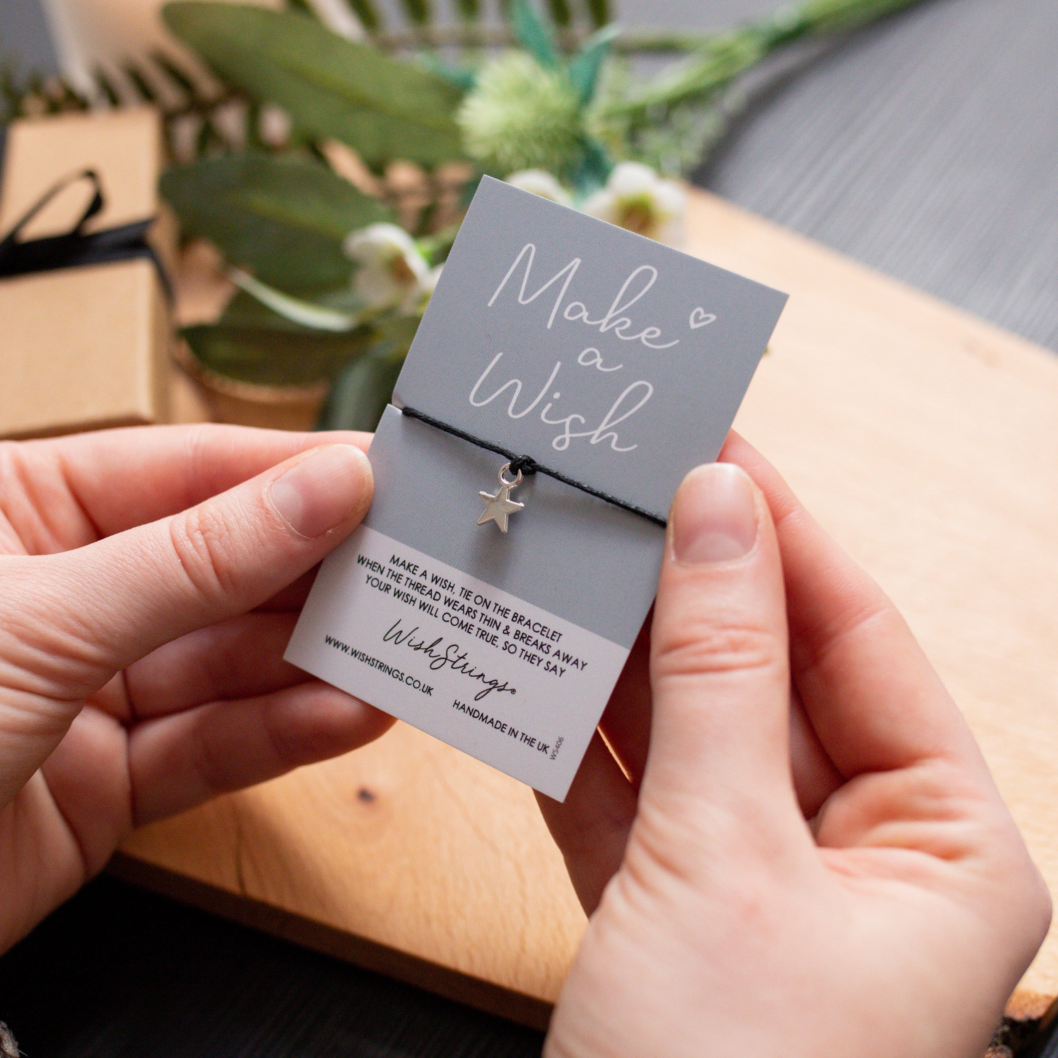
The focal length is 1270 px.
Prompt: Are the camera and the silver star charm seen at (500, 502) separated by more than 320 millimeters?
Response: No

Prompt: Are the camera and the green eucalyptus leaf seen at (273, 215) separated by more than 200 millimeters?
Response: Yes

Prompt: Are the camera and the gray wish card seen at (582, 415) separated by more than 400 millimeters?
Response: No

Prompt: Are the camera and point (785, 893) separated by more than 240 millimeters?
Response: No

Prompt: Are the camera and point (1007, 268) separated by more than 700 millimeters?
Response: No

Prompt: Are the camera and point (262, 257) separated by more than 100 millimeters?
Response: Yes

